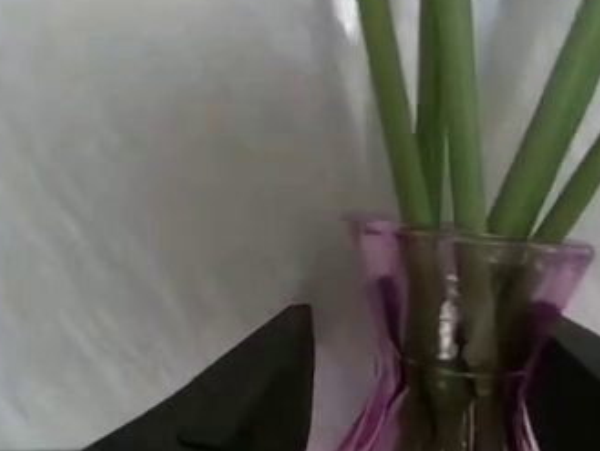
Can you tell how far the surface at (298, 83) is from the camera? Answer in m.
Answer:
0.102
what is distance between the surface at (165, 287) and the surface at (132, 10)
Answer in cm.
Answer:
4.7
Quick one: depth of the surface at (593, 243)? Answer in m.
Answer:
0.115
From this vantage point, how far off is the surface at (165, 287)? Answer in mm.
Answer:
109
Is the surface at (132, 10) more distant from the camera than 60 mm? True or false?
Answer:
True
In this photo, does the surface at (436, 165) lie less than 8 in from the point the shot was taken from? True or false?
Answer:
True
